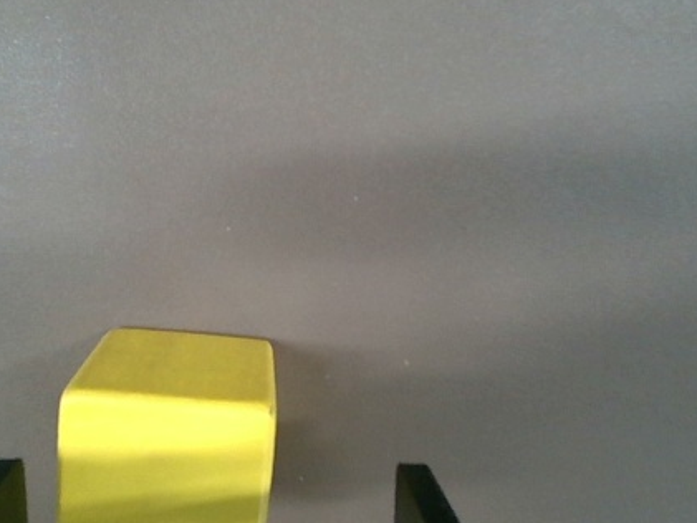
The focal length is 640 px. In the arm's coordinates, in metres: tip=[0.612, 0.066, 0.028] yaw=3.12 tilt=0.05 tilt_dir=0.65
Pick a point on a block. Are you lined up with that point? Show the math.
Block: pixel (169, 459)
Where the gripper would land: (216, 480)
Gap right in the image ≈ -0.009 m
Gap up in the image ≈ 0.014 m
Image right, in the arm's axes = (cos(yaw), sin(yaw)) = (cos(3.12), sin(3.12)) = (-1.000, 0.022)
Image up, in the arm's axes = (-sin(yaw), cos(yaw)) = (-0.022, -1.000)
Move = gap right × image right + gap up × image up = -0.009 × (-1.000, 0.022) + 0.014 × (-0.022, -1.000) = (0.009, -0.014) m
Target = tip + move = (0.612, 0.066) + (0.009, -0.014) = (0.621, 0.052) m
Length of the move = √(0.009² + (-0.014)²) = 0.017 m
Lined up (within 0.02 m)? 0.017 < 0.02, so yes
